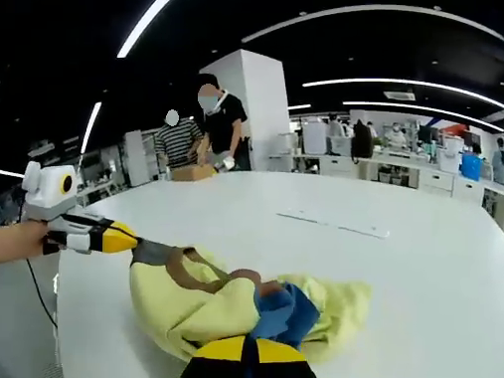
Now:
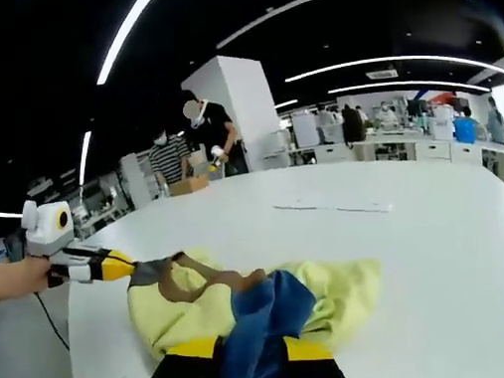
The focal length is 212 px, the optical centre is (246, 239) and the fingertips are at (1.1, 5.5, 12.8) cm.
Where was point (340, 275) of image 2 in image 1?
[335, 294]
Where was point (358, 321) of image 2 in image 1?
[349, 338]
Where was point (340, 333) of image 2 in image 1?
[334, 346]
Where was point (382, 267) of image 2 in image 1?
[373, 291]
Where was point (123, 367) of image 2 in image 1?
[118, 352]
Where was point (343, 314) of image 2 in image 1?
[338, 330]
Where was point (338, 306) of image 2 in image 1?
[334, 322]
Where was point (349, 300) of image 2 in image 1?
[343, 318]
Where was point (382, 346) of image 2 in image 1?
[368, 362]
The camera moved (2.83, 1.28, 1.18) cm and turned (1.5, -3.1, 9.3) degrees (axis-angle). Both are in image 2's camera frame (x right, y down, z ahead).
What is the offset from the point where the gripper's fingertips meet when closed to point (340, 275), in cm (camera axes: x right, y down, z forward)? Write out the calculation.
Same point in image 1: (335, 294)
Lens distortion: too large to triangulate
Depth by eye ≈ 20.5 cm
Right of the camera ≈ 9.9 cm
Down from the camera ≈ 3.8 cm
Offset = (right, down, depth) - fingertips = (9.9, 3.8, 20.5) - (1.1, 5.5, 12.8) = (8.8, -1.7, 7.7) cm
Between the fingers? no
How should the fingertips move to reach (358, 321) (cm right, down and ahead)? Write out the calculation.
Same point in image 1: (349, 338)
Lens distortion: too large to triangulate
Depth by eye ≈ 16.5 cm
Right of the camera ≈ 10.4 cm
Down from the camera ≈ 7.6 cm
Offset = (right, down, depth) - fingertips = (10.4, 7.6, 16.5) - (1.1, 5.5, 12.8) = (9.3, 2.1, 3.7) cm
Between the fingers? no
